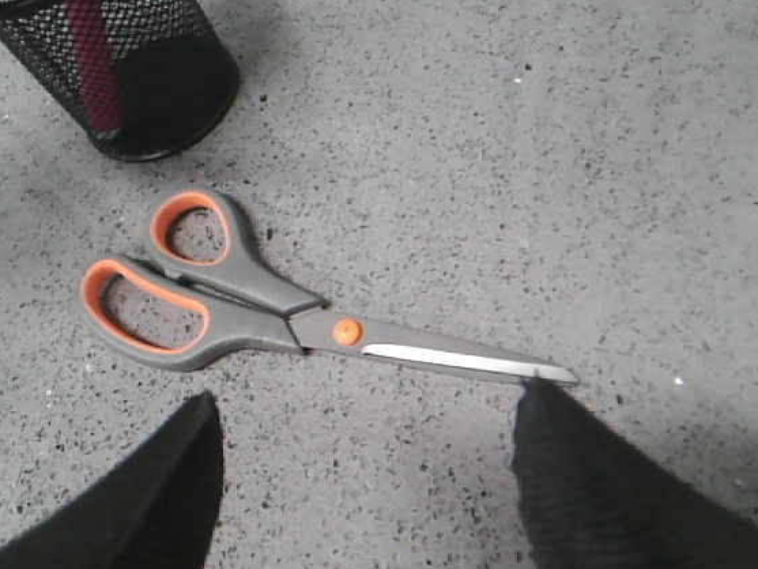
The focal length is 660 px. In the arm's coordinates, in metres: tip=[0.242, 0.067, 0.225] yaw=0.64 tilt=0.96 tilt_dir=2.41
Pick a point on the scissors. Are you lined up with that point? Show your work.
Scissors: pixel (253, 309)
Where the gripper would land if lowered straight down: (474, 542)
Gap right in the picture: about -0.073 m
Gap up in the picture: about 0.086 m
Picture right, in the arm's axes = (cos(yaw), sin(yaw)) = (cos(0.64), sin(0.64)) = (0.802, 0.597)
Picture up, in the arm's axes = (-sin(yaw), cos(yaw)) = (-0.597, 0.802)
Move = gap right * picture right + gap up * picture up = -0.073 * (0.802, 0.597) + 0.086 * (-0.597, 0.802) = (-0.110, 0.025) m
New position = tip + move = (0.242, 0.067) + (-0.110, 0.025) = (0.132, 0.092) m
Length of the move = sqrt((-0.110)^2 + 0.025^2) = 0.113 m
Lined up (within 0.02 m)? 0.113 >= 0.02, so no
